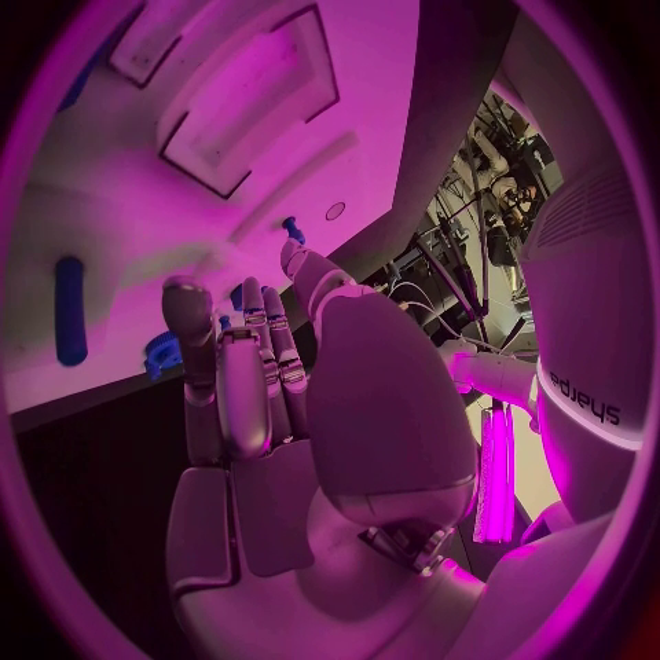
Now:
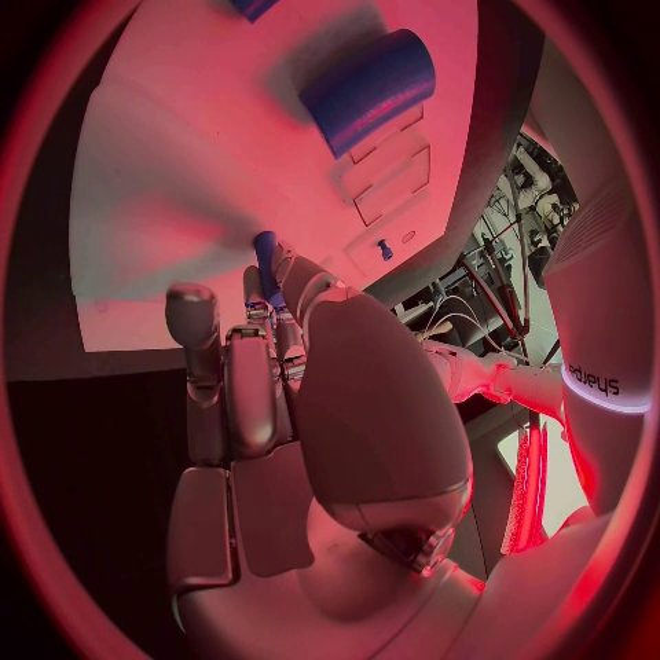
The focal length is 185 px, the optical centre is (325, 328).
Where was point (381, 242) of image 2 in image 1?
[287, 222]
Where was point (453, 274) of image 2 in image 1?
[407, 255]
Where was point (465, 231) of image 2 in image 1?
[419, 207]
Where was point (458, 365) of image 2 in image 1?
hidden
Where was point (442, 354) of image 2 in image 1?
hidden
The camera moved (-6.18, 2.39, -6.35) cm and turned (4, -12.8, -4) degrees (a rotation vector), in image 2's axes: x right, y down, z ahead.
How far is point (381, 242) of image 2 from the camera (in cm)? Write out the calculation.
In image 1: (287, 222)
Lens distortion: too large to triangulate
Estimated depth ≈ 21.1 cm
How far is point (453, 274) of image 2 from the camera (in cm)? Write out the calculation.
In image 1: (407, 255)
Lens distortion: too large to triangulate
Estimated depth ≈ 119.8 cm
